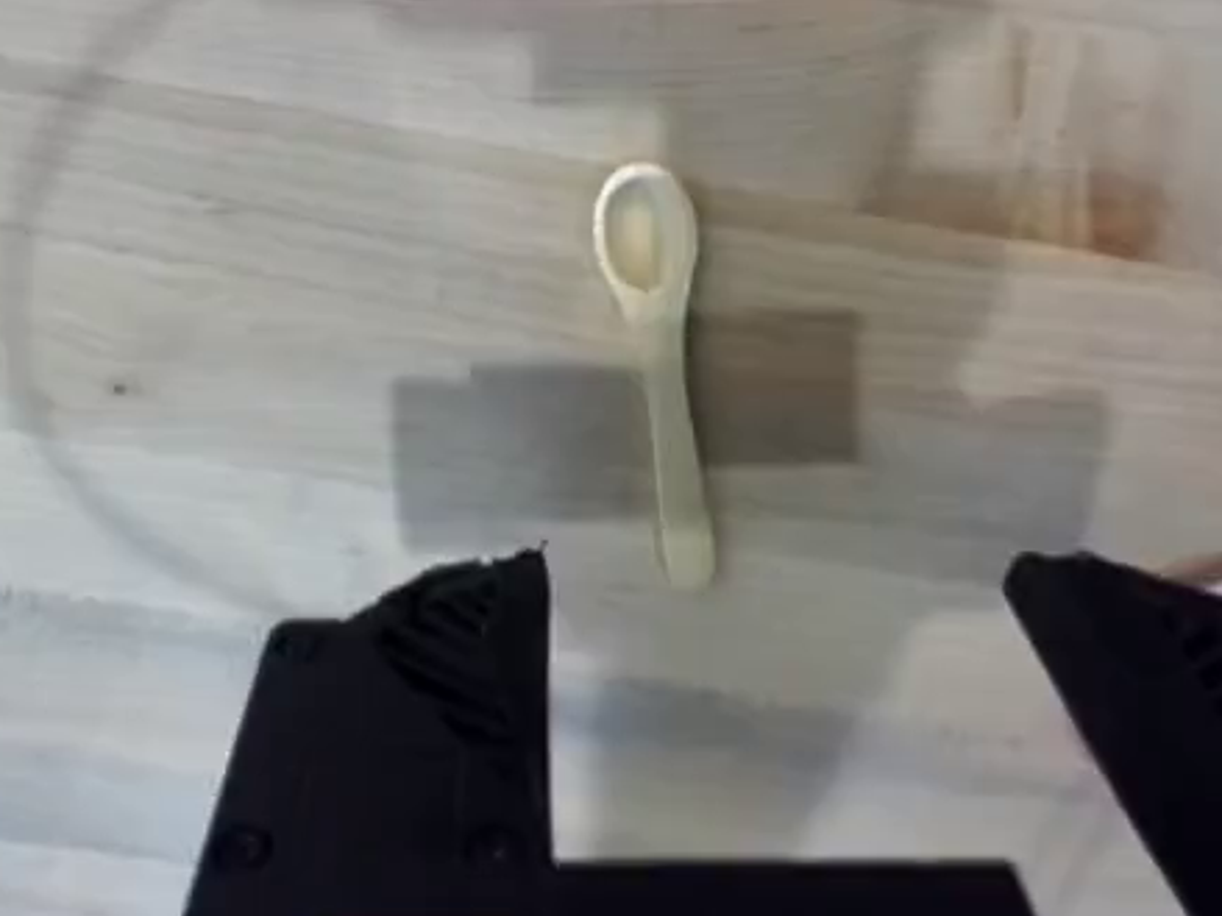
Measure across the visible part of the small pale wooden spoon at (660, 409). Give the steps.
Physical span: about 11.1 cm
Edges: (638, 162), (677, 586)
Span in the image = sqrt((677 - 638)^2 + (586 - 162)^2) = 426 px
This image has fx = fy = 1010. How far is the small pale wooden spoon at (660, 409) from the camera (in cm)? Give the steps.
Depth = focal length * physical span / span in the image = 1010 * 11.1 / 426 = 26.3 cm
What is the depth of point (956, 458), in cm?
26.6
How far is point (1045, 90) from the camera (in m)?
0.233
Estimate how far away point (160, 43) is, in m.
0.231
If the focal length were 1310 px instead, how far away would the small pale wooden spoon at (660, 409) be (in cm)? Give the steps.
Depth = focal length * physical span / span in the image = 1310 * 11.1 / 426 = 34.1 cm
